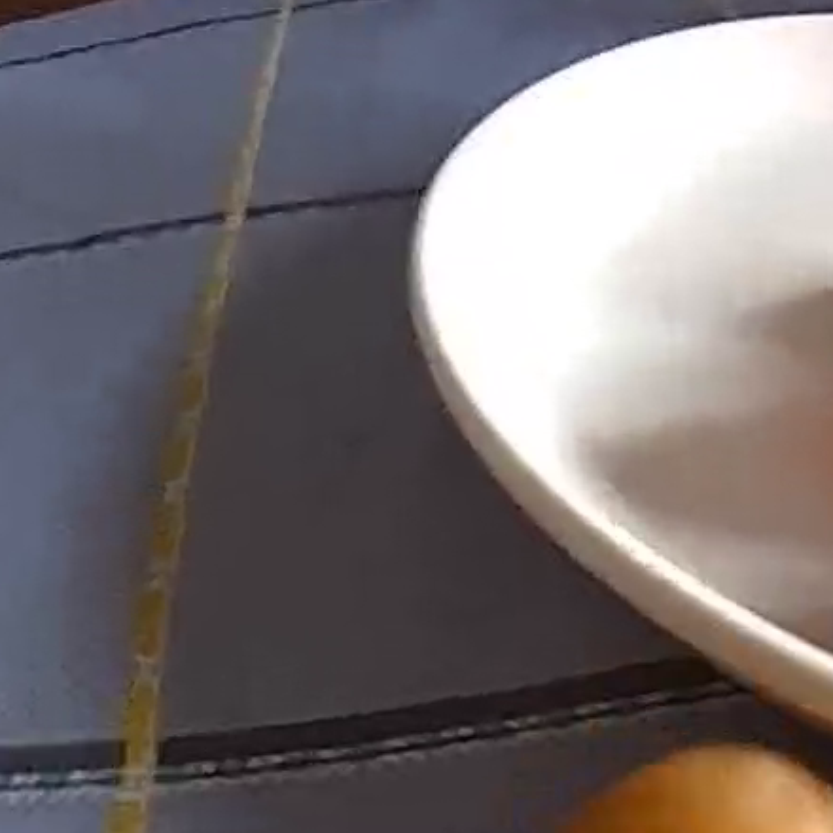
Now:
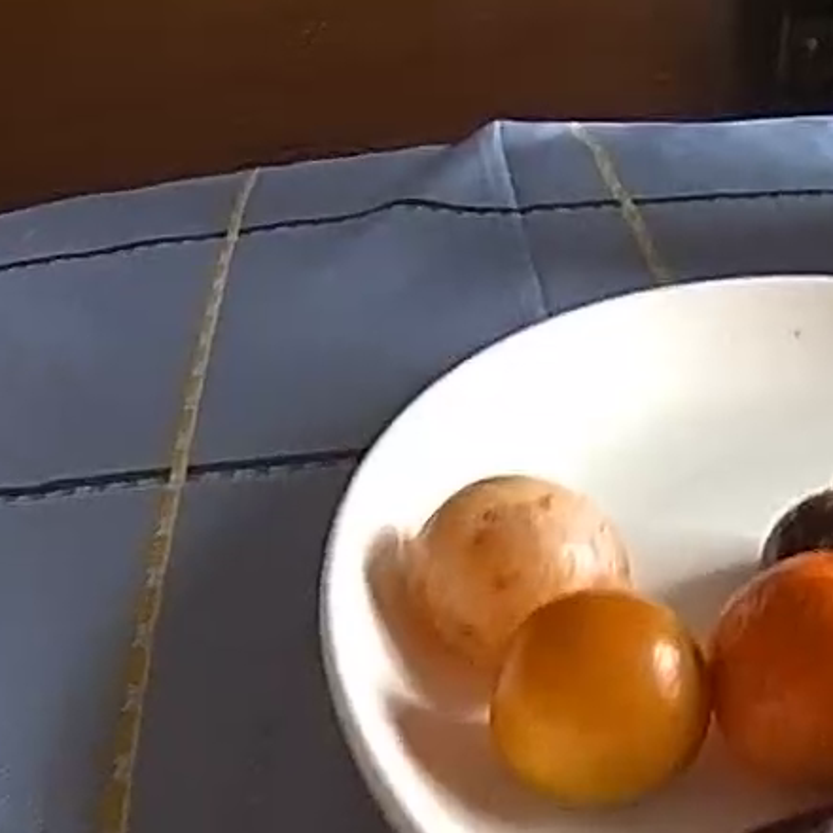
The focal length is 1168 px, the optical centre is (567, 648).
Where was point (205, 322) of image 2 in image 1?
[260, 85]
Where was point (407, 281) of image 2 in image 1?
[476, 42]
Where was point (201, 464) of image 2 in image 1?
[260, 207]
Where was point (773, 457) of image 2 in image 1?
out of view
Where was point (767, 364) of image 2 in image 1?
out of view
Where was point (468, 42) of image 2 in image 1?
out of view
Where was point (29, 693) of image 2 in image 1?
[68, 430]
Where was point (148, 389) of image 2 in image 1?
[200, 145]
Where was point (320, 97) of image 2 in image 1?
out of view
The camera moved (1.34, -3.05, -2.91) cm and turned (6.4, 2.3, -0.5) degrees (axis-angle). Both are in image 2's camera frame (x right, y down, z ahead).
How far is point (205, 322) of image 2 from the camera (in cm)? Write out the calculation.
Same point in image 1: (260, 85)
Lens distortion: too large to triangulate
Depth by eye: about 37.2 cm
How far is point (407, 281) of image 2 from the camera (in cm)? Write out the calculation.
Same point in image 1: (476, 42)
Lens distortion: too large to triangulate
Depth by eye: about 39.3 cm
